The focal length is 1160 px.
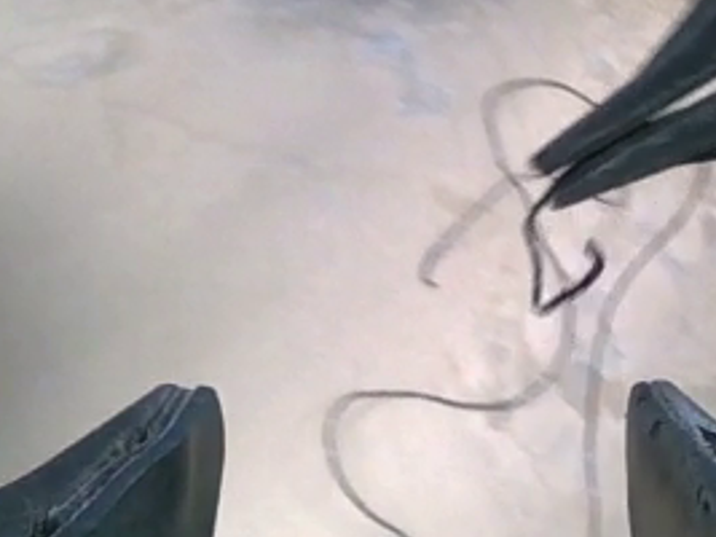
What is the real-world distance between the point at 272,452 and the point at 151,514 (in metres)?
0.38

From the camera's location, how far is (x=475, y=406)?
0.52m

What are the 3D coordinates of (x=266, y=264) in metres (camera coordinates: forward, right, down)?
(0.531, -0.040, -0.002)

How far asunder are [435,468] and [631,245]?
0.16 meters

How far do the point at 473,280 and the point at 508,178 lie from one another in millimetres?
64

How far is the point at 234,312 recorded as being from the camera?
0.52 metres

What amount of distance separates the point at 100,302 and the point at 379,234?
5.18 inches

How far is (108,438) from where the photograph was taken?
124 millimetres

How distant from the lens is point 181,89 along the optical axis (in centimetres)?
56.1

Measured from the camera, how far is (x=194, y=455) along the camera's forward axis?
0.14 m

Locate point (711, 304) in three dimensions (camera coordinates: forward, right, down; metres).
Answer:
(0.579, 0.183, 0.019)

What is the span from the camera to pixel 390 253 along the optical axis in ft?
1.80

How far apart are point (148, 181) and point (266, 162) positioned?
5.6 centimetres

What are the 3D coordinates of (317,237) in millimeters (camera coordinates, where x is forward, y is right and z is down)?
(543, -17, -15)

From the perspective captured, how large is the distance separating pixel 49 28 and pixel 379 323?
0.21 m

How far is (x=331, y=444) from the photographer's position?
0.50m

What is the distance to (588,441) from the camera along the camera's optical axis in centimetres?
52.7

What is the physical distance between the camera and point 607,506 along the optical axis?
0.52 m
